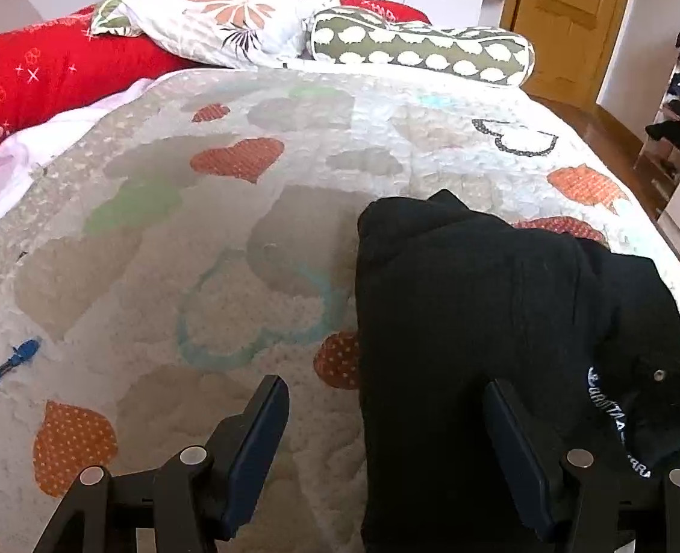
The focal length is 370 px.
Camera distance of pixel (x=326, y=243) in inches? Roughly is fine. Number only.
10
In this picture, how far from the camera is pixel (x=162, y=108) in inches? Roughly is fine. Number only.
17
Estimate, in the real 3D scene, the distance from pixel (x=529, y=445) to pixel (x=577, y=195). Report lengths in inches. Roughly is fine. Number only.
12
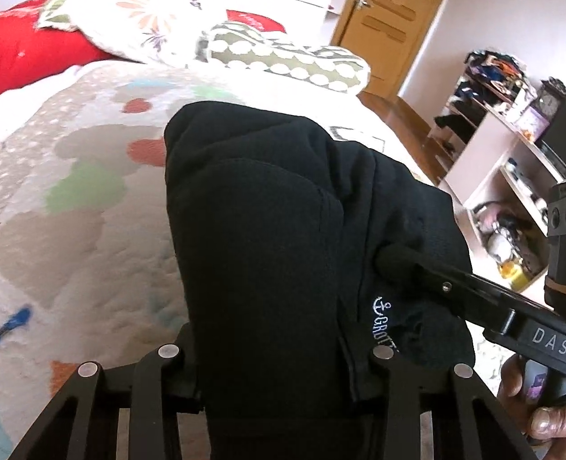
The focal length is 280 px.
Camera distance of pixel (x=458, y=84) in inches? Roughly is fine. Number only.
65
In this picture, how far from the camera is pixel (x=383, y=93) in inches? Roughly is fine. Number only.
109
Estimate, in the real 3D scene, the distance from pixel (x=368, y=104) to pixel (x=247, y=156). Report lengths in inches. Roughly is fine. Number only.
109
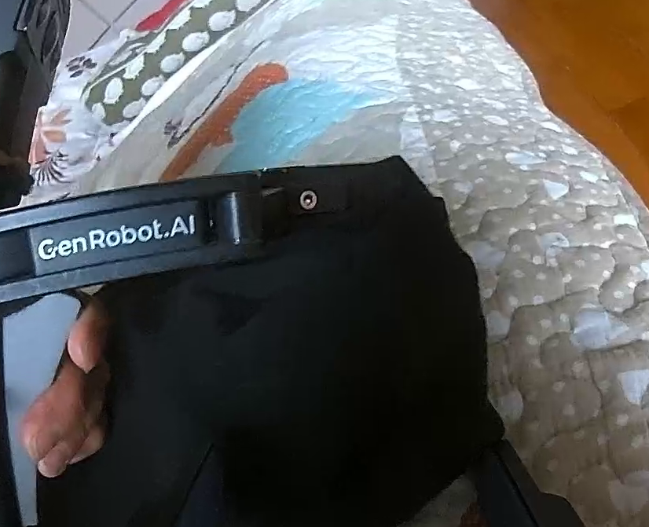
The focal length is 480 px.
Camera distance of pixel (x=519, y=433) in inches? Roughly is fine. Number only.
4
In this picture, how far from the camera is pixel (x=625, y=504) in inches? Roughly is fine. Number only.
3
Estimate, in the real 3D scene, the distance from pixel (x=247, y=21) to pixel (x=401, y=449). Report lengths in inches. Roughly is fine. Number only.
23
